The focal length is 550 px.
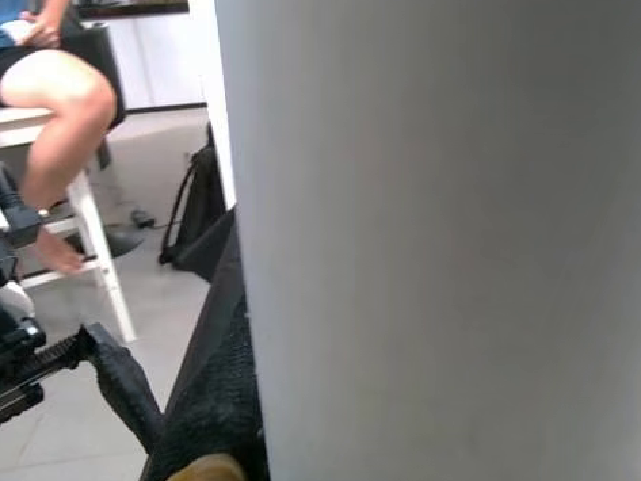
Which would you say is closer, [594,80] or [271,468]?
[594,80]

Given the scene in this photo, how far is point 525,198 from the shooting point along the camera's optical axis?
5.0 cm

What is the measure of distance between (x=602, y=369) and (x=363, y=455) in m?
0.029

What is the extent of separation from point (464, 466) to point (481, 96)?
0.045 metres

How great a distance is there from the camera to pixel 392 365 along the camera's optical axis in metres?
0.059

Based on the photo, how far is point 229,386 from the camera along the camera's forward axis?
0.246 ft

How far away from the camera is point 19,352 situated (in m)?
0.238

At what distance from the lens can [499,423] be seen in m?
0.061

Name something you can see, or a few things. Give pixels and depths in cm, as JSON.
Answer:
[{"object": "person", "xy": [0, 64], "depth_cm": 115.0}]

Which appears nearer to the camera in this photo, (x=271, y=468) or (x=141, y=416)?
(x=271, y=468)

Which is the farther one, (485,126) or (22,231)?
(22,231)

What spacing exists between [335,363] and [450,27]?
37 millimetres

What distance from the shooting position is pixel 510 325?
5.4 centimetres

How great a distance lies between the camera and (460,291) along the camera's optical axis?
5.3 centimetres

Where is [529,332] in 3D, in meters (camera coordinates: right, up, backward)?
(0.021, -0.009, -0.054)

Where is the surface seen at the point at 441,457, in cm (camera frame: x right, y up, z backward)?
(1.5, -2.6, -6.5)

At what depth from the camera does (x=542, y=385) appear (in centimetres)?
5.6

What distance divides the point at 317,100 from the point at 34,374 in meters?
0.243
